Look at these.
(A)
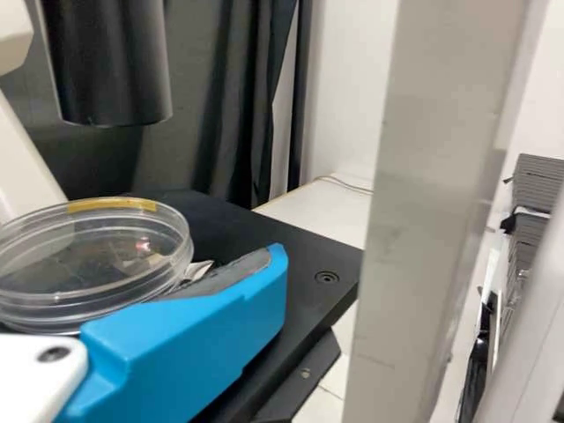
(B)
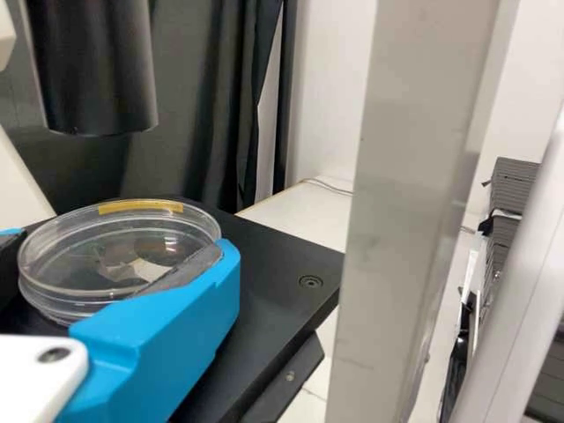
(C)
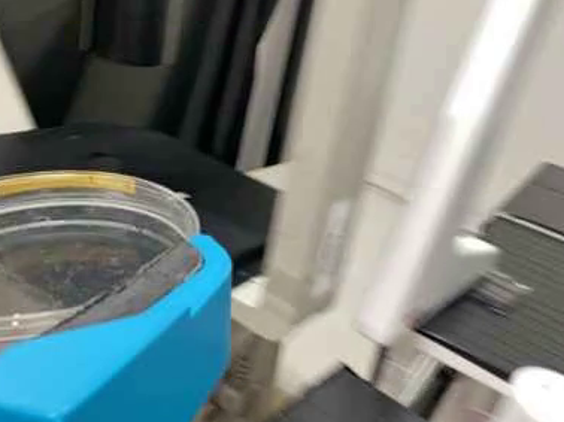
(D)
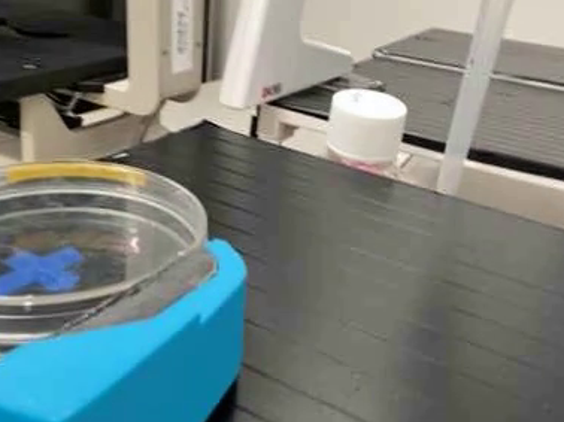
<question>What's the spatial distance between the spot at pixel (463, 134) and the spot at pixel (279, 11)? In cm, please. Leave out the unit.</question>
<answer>13.4</answer>
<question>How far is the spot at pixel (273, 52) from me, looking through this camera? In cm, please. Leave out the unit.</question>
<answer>39.8</answer>
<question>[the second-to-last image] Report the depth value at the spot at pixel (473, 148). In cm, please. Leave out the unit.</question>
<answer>31.8</answer>
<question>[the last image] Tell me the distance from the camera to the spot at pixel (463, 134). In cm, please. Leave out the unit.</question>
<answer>33.5</answer>
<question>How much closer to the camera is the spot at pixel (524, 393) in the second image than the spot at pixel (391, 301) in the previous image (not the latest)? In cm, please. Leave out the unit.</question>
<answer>19.6</answer>
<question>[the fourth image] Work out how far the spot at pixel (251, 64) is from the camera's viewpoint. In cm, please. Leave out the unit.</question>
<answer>38.5</answer>
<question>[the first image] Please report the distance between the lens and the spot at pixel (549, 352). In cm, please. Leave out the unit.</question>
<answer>12.8</answer>
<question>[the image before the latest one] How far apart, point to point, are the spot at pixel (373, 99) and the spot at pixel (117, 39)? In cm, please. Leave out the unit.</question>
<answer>14.7</answer>
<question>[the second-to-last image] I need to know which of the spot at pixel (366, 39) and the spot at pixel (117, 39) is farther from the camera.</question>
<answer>spot at pixel (117, 39)</answer>
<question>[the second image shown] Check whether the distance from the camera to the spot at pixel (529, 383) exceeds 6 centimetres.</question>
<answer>yes</answer>
